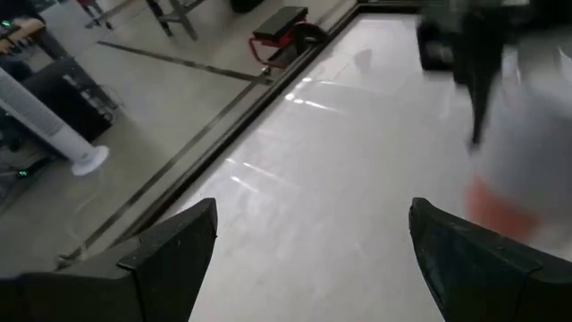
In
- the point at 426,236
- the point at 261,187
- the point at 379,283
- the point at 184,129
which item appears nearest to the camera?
the point at 426,236

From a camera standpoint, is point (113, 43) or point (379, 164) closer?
point (379, 164)

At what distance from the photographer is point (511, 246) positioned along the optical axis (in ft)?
0.23

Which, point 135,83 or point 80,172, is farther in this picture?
point 135,83

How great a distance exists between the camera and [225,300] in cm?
34.1

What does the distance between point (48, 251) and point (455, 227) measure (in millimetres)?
2437

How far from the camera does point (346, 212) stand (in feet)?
1.20

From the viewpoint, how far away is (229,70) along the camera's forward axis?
104.63 inches

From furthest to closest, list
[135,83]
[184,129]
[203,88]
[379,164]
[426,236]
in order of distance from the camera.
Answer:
[135,83] → [203,88] → [184,129] → [379,164] → [426,236]

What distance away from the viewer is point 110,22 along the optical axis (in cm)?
406.1

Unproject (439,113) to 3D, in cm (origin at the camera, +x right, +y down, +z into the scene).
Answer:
(22.0, -7.3, 42.0)

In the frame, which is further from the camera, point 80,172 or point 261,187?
point 80,172

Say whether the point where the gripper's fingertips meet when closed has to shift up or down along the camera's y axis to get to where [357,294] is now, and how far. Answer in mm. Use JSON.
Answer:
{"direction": "down", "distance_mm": 118}

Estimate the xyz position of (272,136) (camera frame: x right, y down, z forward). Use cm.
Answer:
(-2.7, -4.7, 49.9)

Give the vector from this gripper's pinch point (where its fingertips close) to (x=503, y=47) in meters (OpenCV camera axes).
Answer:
(0.137, -0.098, 0.085)

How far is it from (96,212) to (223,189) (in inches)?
76.01

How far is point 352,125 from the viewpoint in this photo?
45.9 centimetres

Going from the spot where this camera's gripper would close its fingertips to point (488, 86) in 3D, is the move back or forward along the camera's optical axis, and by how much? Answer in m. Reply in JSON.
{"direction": "forward", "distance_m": 0.076}

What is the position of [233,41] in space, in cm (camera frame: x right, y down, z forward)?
(-57.2, -128.1, 303.4)

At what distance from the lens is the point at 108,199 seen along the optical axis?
199.9 centimetres

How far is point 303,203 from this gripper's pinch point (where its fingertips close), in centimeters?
28.6

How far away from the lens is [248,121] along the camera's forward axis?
53.9 cm

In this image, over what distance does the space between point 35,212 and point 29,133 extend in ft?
1.95

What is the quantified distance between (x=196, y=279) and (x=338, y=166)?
34.2 centimetres

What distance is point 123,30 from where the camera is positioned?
14.530 feet

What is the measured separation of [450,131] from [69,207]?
2.48m

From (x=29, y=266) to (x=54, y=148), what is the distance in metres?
0.84
